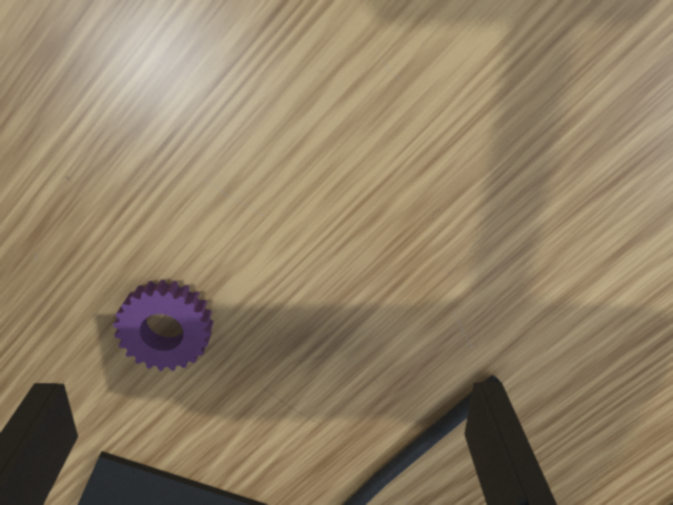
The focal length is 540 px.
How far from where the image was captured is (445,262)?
155mm

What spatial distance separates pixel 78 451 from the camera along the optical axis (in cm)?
17.6

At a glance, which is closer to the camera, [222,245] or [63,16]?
[63,16]

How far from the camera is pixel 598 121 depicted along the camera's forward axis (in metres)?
0.14

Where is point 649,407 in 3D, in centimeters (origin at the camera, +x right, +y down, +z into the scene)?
(10.5, 5.2, 18.1)

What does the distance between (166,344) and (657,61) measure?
15.1 cm

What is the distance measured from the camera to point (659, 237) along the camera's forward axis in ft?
0.51

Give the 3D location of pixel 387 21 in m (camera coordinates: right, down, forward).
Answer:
(0.012, -0.055, 0.128)

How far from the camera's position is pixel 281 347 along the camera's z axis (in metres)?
0.16

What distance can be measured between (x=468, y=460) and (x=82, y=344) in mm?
132

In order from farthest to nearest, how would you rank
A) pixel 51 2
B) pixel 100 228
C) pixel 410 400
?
1. pixel 410 400
2. pixel 100 228
3. pixel 51 2

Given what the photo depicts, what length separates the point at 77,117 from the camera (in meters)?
0.13

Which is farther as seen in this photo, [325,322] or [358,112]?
[325,322]

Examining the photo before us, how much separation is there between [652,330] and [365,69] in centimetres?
12.0

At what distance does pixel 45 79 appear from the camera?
129 mm

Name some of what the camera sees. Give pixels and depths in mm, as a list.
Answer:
- gear (158,344): 156 mm

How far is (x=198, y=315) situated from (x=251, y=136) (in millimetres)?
51

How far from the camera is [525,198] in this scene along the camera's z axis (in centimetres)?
14.8
